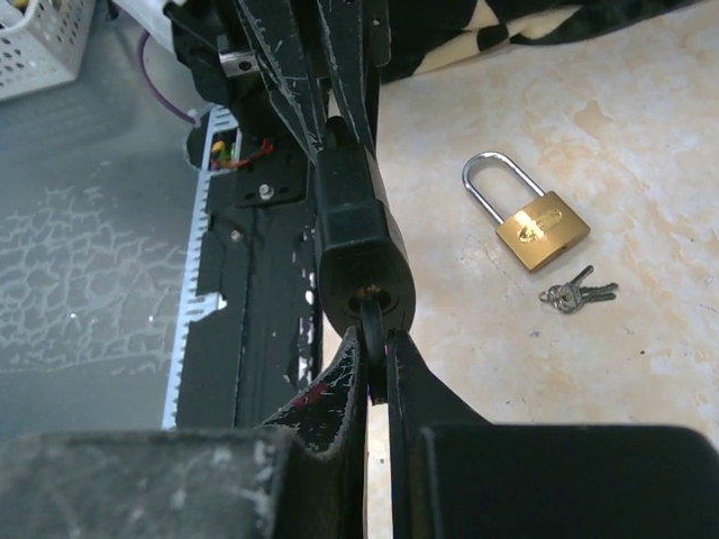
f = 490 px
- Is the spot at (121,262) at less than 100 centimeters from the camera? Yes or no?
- yes
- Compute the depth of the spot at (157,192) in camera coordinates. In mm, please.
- 514 millimeters
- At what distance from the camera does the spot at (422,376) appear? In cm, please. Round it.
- 10 centimeters
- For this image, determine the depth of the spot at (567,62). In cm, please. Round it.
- 43 centimeters
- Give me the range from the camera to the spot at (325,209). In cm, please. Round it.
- 14 centimeters
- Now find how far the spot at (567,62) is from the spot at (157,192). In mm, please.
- 422 millimeters
